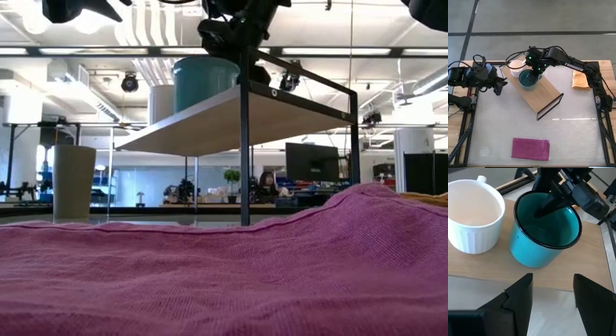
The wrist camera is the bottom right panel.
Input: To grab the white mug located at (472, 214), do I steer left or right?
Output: Left
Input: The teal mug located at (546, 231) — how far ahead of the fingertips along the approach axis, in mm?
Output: ~204 mm
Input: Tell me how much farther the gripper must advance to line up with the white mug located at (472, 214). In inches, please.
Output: ~6.4 in
